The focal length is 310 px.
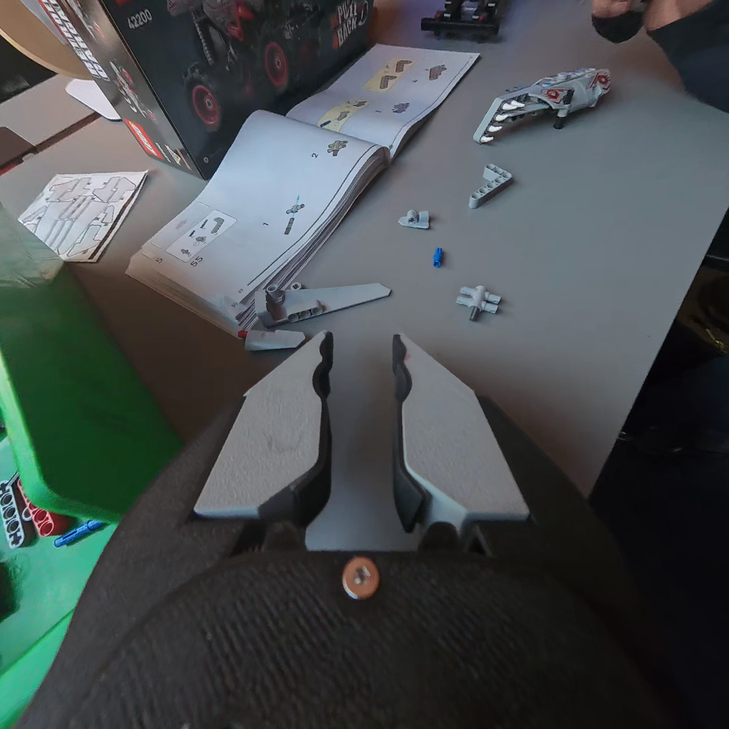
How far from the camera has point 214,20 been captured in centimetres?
22.9

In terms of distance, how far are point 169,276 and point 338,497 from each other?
0.199m

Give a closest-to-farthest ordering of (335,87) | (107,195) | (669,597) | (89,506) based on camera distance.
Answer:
(89,506)
(669,597)
(107,195)
(335,87)

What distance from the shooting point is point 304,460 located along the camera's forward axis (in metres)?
0.074

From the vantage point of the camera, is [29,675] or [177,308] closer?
[29,675]

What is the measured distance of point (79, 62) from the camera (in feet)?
0.849

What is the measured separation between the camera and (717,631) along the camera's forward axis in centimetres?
11.7

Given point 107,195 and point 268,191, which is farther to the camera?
point 107,195

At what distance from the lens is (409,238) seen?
0.224 m

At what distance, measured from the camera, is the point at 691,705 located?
4.41 inches

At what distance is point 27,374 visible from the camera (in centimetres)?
8.7

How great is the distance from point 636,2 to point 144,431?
454mm

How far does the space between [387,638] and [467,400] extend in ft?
0.208

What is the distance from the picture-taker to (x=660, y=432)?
18.8 centimetres

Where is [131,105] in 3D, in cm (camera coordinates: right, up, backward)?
(-19.0, 21.1, -25.0)

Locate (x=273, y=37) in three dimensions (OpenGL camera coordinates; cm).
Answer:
(-8.0, 28.8, -27.0)

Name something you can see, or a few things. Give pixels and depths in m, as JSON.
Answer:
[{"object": "grey table", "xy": [552, 276], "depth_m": 0.197}, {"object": "small blue pin", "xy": [437, 257], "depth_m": 0.206}, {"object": "long pointed panel", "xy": [327, 300], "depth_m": 0.205}, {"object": "angled beam", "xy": [491, 184], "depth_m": 0.229}, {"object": "cross-shaped connector", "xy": [478, 300], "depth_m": 0.186}, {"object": "sticker sheet", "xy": [82, 215], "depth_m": 0.276}]

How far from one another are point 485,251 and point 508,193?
63mm
